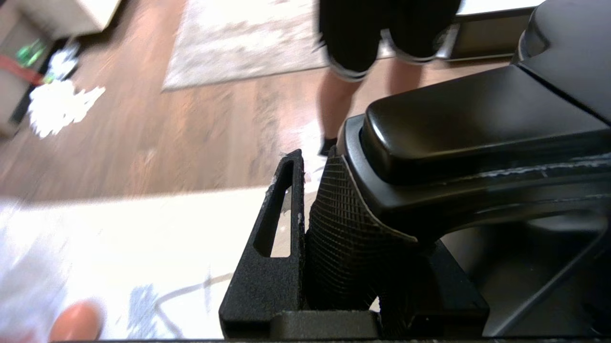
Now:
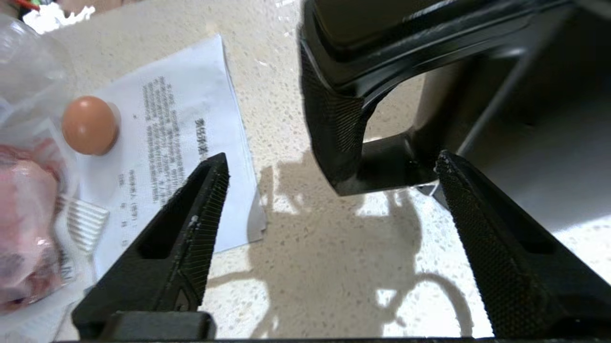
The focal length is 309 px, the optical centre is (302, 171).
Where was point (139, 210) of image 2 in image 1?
out of view
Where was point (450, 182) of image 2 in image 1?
on the gripper
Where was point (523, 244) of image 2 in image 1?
on the gripper
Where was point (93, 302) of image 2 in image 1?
on the gripper
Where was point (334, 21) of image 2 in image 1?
moved
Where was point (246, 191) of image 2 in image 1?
out of view
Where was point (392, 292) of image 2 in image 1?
out of view
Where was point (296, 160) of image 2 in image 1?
out of view
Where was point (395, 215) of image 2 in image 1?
out of view
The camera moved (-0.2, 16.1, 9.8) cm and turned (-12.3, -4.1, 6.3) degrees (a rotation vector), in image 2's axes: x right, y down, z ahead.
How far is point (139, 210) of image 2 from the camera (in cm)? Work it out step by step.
In image 1: out of view, so can't triangulate
Depth ≈ 29.0 cm
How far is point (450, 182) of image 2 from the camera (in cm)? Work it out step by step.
In image 1: it moves with the camera, so can't triangulate
Depth ≈ 11.6 cm
